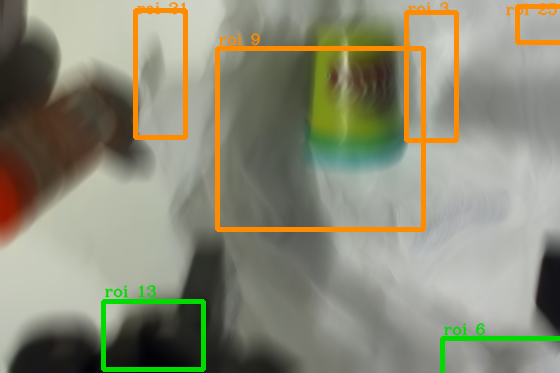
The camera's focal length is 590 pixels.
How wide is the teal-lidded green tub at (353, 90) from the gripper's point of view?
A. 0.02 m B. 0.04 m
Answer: B
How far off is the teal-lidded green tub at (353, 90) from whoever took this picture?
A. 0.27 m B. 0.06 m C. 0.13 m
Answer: A
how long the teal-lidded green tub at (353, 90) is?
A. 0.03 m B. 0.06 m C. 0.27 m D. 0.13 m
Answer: B
